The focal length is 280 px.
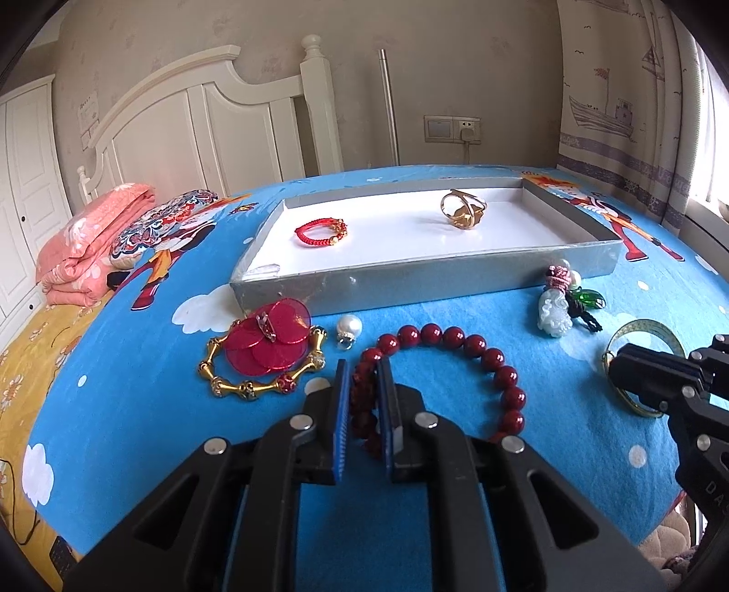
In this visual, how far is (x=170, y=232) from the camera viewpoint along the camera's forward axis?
36.9 cm

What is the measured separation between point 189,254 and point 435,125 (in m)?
0.762

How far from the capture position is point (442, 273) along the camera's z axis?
0.157 m

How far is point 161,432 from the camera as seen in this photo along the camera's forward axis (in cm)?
10.9

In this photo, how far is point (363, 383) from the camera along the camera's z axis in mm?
121

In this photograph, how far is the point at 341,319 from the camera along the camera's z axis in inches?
5.96

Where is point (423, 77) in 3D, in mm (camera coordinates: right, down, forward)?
(178, -657, 622)

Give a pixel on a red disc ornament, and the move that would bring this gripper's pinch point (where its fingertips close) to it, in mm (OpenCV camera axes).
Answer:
(269, 339), offset (-46, -15, 2)

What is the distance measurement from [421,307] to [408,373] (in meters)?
0.050

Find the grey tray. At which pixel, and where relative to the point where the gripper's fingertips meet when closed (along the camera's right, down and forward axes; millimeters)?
(410, 280), offset (27, -46, 28)

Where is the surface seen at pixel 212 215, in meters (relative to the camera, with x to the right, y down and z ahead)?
(-0.240, -0.134, 0.386)

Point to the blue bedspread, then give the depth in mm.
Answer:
(136,387), 134 mm

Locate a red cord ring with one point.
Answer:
[321, 232]

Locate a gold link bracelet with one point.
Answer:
[255, 378]

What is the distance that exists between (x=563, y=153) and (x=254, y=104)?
900mm

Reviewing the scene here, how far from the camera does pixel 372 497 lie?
8.5cm

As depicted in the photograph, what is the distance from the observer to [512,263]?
15.5 cm

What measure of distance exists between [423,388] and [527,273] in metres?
0.106

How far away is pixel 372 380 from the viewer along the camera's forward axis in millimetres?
123

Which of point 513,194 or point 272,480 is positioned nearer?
point 272,480

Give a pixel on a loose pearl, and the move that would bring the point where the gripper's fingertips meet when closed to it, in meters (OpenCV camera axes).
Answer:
[349,328], offset (-0.007, -0.020, 0.017)

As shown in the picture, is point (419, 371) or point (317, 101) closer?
point (419, 371)

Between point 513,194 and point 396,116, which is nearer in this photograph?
point 513,194
